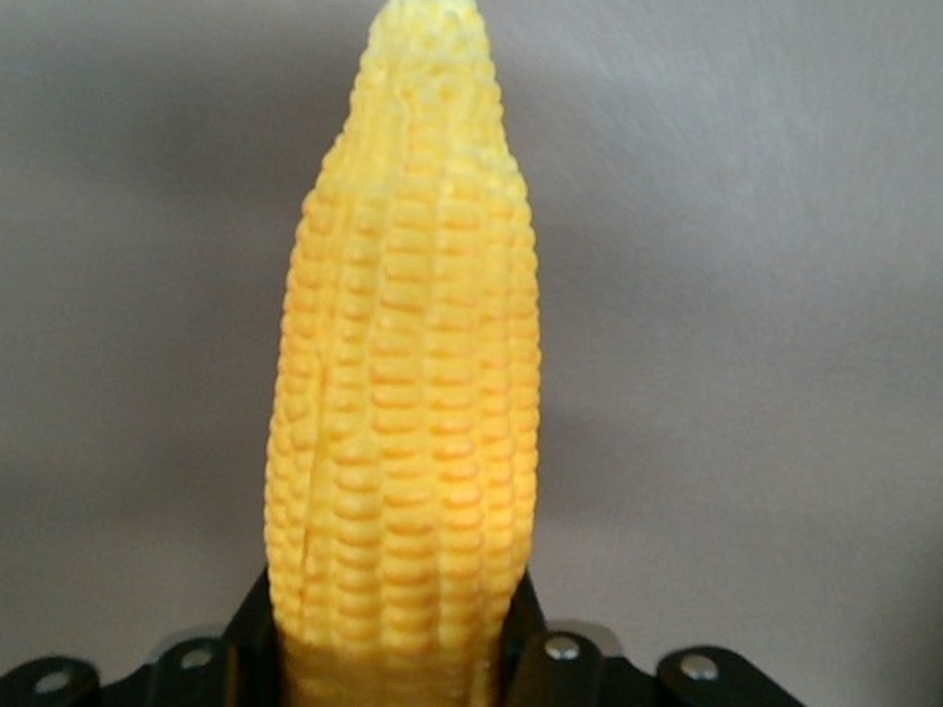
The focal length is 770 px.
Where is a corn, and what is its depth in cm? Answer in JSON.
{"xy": [402, 433], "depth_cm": 12.0}
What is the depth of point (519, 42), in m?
0.168
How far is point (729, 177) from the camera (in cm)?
17.5
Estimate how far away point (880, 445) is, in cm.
19.1
